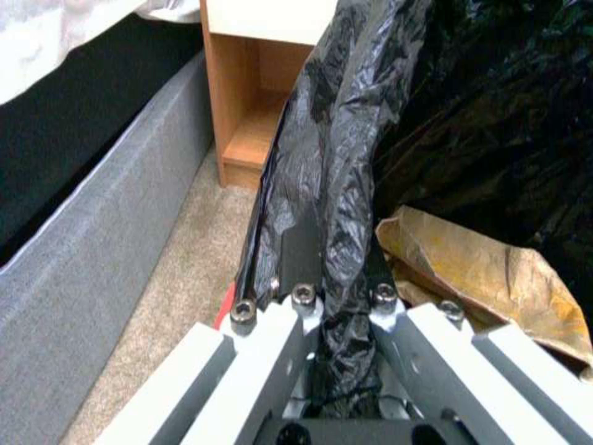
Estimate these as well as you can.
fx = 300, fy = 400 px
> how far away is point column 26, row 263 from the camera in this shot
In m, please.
0.344 m.
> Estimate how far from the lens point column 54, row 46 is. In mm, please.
317 mm.
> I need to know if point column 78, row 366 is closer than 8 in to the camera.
Nope.
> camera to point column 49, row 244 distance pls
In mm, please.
364 mm.
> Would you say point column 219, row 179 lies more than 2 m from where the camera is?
Nope.
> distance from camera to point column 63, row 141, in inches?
15.5 in.
